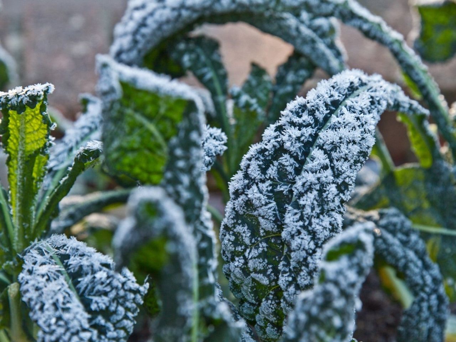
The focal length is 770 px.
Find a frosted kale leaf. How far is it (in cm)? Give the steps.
Position in the image: (140, 118)
Endpoints: (136, 68), (144, 182)
Span in pixels = √((144 − 136)² + (182 − 68)²) = 114 px
Physical span ≈ 7.5 cm
Depth = focal length × physical span / span in pixels = 770 × 7.5 / 114 = 50.7 cm
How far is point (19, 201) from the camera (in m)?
0.671
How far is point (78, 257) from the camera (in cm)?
61.3
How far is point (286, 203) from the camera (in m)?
0.603
